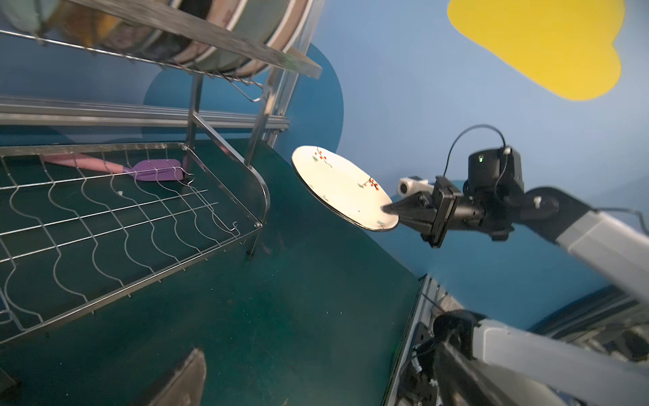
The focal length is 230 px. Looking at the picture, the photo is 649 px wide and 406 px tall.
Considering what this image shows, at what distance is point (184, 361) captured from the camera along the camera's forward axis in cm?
7.7

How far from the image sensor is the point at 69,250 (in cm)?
31.5

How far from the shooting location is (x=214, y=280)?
0.384 m

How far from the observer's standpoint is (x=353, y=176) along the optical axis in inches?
16.48

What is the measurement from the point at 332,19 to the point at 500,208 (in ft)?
2.141

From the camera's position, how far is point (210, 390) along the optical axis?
0.287 metres

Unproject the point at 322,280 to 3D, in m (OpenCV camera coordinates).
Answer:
(0.006, 0.115, 0.495)

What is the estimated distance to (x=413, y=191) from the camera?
0.431 meters

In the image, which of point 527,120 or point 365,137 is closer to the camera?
point 527,120

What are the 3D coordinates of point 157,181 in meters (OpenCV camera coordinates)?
(-0.329, -0.081, 0.458)

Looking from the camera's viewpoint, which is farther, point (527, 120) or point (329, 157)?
point (527, 120)

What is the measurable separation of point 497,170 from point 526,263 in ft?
1.259

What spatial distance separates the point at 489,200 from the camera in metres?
0.362

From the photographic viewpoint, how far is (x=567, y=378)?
286 millimetres

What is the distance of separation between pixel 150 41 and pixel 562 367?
55.2 cm

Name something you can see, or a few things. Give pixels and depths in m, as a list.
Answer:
- purple spatula [158,173]: 0.458 m

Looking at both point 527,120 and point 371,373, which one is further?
point 527,120

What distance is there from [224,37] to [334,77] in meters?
0.620
